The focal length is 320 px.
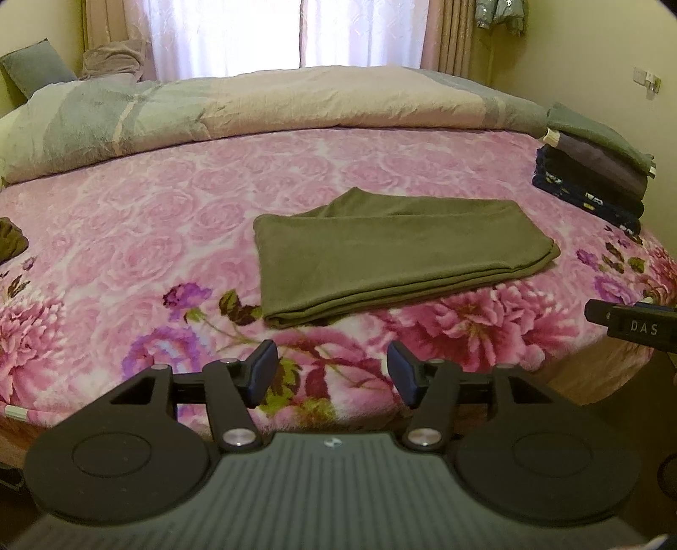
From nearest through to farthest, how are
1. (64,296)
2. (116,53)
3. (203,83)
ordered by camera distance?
(64,296) → (203,83) → (116,53)

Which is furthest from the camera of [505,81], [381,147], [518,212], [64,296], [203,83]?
[505,81]

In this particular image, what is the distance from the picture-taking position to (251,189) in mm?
535

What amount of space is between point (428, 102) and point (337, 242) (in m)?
0.67

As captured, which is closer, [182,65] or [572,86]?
[572,86]

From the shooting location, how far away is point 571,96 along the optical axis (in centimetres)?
106.1

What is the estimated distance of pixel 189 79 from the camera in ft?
3.15

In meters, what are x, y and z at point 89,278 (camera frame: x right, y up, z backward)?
(-0.340, 0.002, -0.359)

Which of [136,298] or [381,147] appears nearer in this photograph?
[136,298]

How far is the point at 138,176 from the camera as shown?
23.41 inches

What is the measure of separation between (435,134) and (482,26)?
4.528ft

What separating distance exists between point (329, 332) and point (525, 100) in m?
1.15

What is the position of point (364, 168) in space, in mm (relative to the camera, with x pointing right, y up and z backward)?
(64, 216, -600)

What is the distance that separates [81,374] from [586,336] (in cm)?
59.0

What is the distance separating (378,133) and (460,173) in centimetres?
26.3

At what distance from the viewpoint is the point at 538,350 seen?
0.977 ft

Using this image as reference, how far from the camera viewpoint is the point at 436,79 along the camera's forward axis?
998 millimetres

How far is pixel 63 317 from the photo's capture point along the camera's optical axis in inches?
12.04

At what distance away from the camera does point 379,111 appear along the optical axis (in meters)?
0.77

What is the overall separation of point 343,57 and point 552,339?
182.3cm

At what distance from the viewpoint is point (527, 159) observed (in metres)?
0.73

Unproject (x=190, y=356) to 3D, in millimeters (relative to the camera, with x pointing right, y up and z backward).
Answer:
(-137, -74, -286)

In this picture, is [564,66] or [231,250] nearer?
[231,250]
